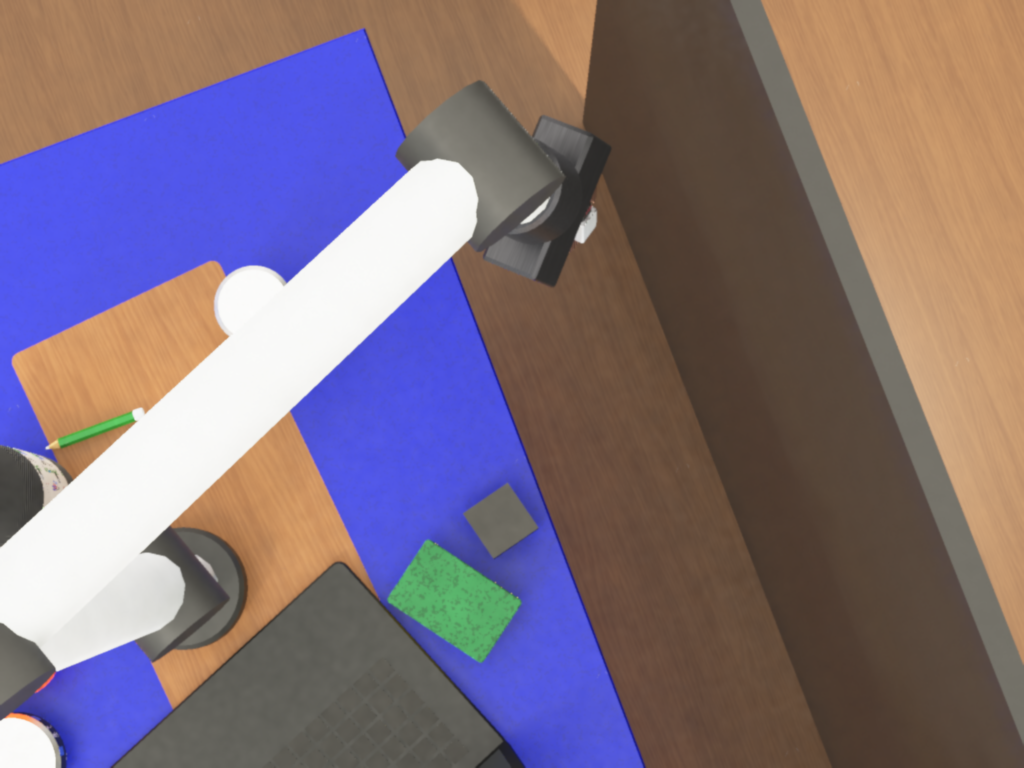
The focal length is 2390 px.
**distance the pencil near (97,429) and the sponge near (454,600)**
I'd say 35 centimeters.

**Determine whether the block near (500,521) is wider than 2.9 centimeters.**
Yes.

**Estimate the camera's range to the sponge near (454,600).**
It's about 206 centimeters away.

**Before I do anything, I need to know how wide the sponge near (454,600) is.**
The sponge near (454,600): about 6 centimeters.

